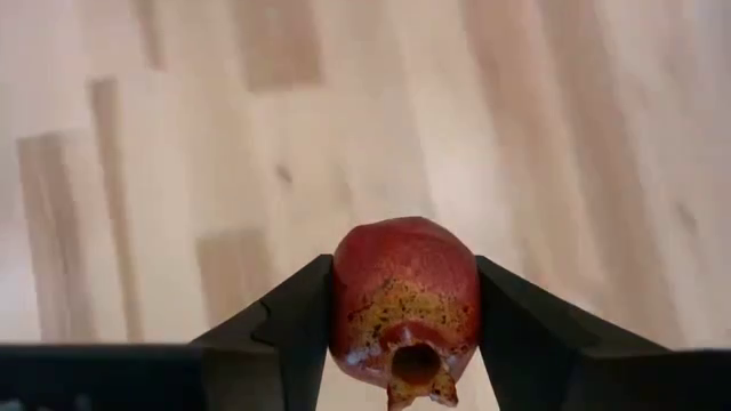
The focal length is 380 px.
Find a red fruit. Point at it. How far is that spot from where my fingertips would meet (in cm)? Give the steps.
Where the fingertips would meet: pixel (402, 272), depth ≈ 10.9 cm
Red fruit: pixel (407, 283), depth ≈ 8.8 cm
Forward = object depth − fingertip depth = 8.8 − 10.9 = -2.1 cm
Right of the fingertips ≈ -0.1 cm
Down from the fingertips ≈ -0.1 cm
Straight-line distance = √(forward² + right² + down²) = √((-2.1)² + (-0.1)² + (-0.1)²) = 2.1 cm
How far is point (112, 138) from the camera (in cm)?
20.7
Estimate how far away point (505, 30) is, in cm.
22.1
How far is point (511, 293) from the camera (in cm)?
8.0
